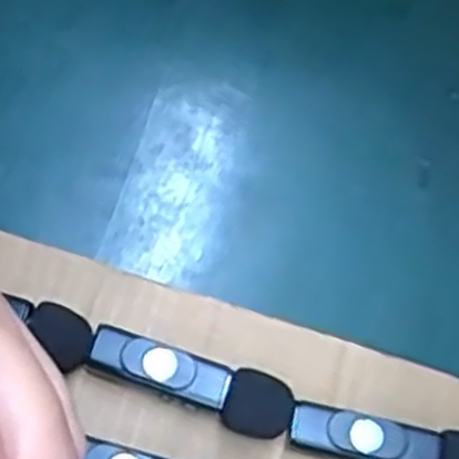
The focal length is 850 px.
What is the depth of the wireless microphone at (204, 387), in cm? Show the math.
Edges: (90, 349), (293, 416)
Real size parallel to the image plane ≈ 6.8 cm
Size in pixels = sqrt((293 - 90)^2 + (416 - 349)^2) = 214 px
Depth = focal length * real size / size in pixels = 850 * 6.8 / 214 = 27.0 cm
